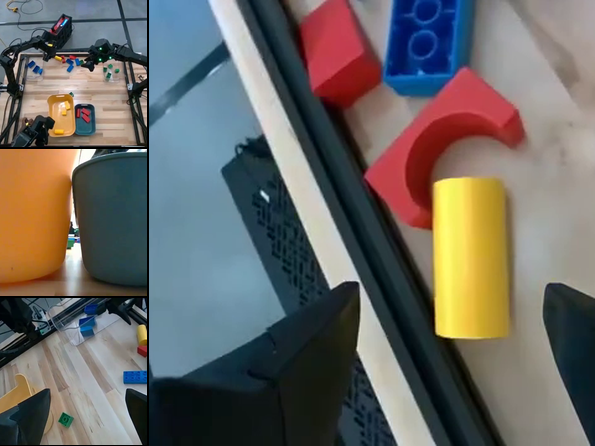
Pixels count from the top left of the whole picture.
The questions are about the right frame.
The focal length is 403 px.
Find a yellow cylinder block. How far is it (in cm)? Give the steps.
Position in the image: (469, 258)
Edges: (472, 177), (472, 338)
Size in the image = 338 - 177 = 161 px
True size ≈ 5.9 cm
Depth = focal length × true size / size in the image = 403 × 5.9 / 161 = 14.8 cm
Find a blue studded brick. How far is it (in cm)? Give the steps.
Position in the image: (429, 45)
Edges: (387, 41), (469, 52)
Size in the image = √((469 - 387)² + (52 - 41)²) = 83 px
True size ≈ 3.6 cm
Depth = focal length × true size / size in the image = 403 × 3.6 / 83 = 17.5 cm
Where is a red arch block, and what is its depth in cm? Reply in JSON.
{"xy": [448, 134], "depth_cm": 17.1}
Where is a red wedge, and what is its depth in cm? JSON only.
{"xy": [338, 50], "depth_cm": 18.4}
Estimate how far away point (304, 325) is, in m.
0.075
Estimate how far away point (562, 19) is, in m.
0.171
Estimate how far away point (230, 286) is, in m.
1.294
